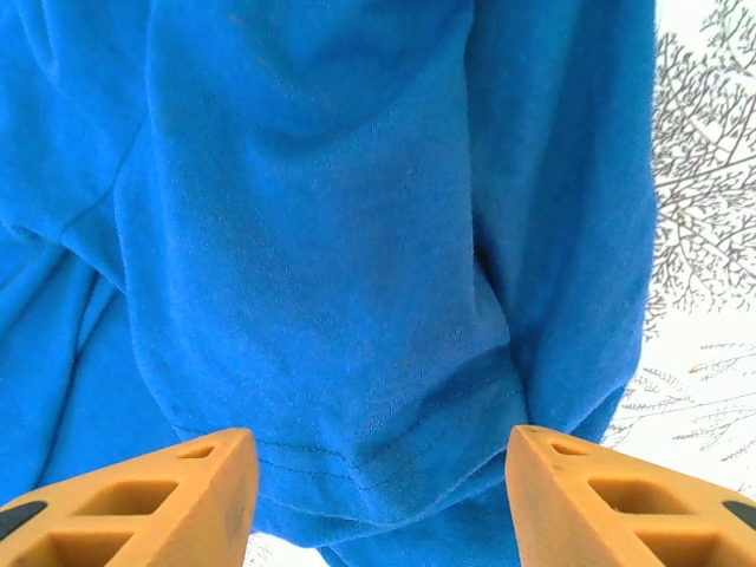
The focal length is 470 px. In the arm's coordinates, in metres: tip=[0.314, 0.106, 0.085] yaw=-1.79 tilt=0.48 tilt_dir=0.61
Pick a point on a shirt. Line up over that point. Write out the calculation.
Shirt: pixel (356, 356)
Spot straight below the gripper: (438, 376)
Offset right in the image: about -0.023 m
Offset up in the image: about 0.006 m
Image right, in the arm's axes = (cos(yaw), sin(yaw)) = (cos(-1.79), sin(-1.79)) = (-0.217, -0.976)
Image up, in the arm's axes = (-sin(yaw), cos(yaw)) = (0.976, -0.217)
Move = offset right * image right + offset up * image up = -0.023 * (-0.217, -0.976) + 0.006 * (0.976, -0.217) = (0.011, 0.021) m
Target = tip + move = (0.314, 0.106) + (0.011, 0.021) = (0.325, 0.127) m
Distance to move = sqrt(0.011^2 + 0.021^2) = 0.024 m
Already lined up (within 0.02 m)? 0.024 >= 0.02, so no
